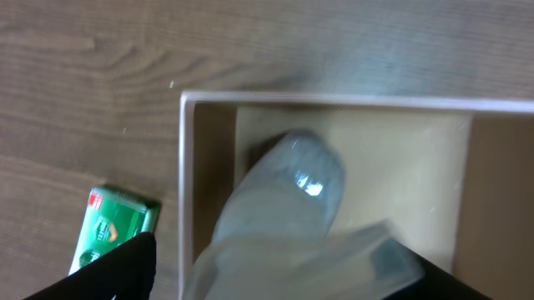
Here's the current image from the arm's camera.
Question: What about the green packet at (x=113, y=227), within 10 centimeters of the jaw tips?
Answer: Nope.

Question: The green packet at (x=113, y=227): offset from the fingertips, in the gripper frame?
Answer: Left: 12.8 centimeters, down: 8.3 centimeters, forward: 10.2 centimeters.

